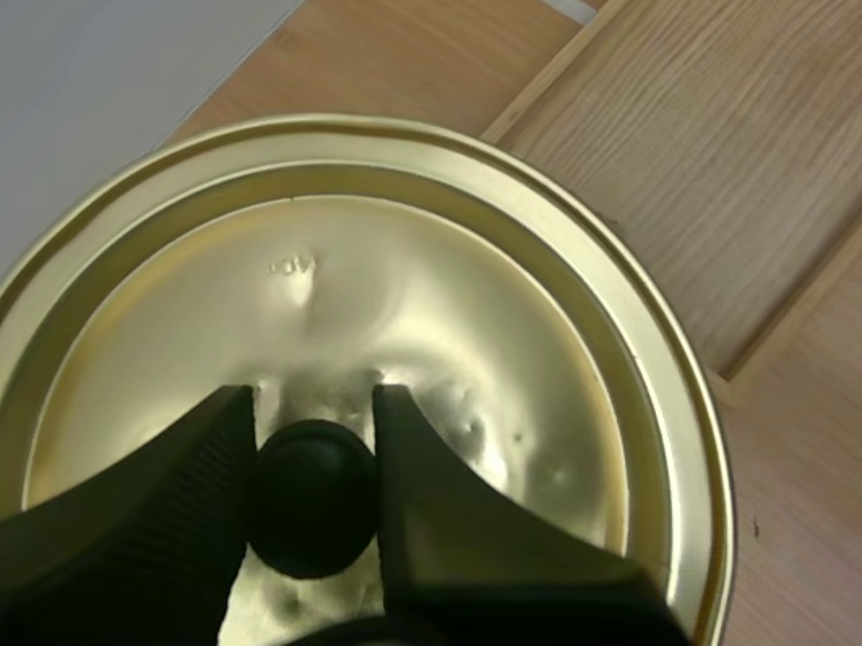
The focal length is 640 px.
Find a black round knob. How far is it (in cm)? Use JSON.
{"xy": [314, 482], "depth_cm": 11.2}
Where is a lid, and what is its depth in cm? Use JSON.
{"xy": [310, 260], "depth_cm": 14.4}
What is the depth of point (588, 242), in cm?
13.8
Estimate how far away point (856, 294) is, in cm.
28.0
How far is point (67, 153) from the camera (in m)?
0.37
